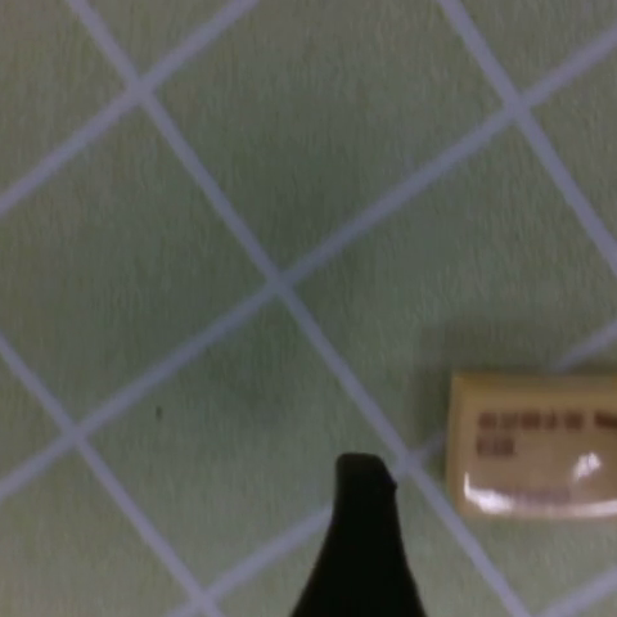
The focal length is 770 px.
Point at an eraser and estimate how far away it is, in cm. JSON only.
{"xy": [558, 444], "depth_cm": 15.2}
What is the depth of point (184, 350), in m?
0.169
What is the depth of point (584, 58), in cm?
14.9
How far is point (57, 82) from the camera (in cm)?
16.0
